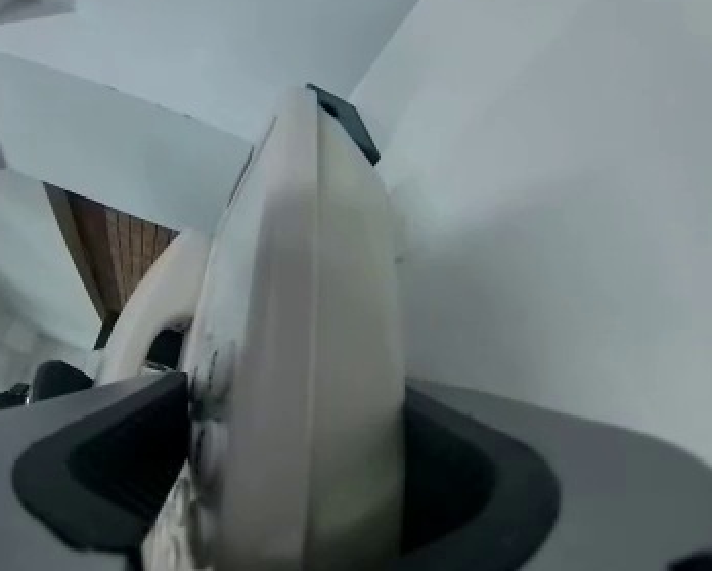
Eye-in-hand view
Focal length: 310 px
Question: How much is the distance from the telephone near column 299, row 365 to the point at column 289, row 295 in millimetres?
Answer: That's roughly 15 mm.

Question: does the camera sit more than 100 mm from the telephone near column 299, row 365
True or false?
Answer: False.

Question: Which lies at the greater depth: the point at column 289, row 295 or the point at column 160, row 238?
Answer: My answer is the point at column 160, row 238.

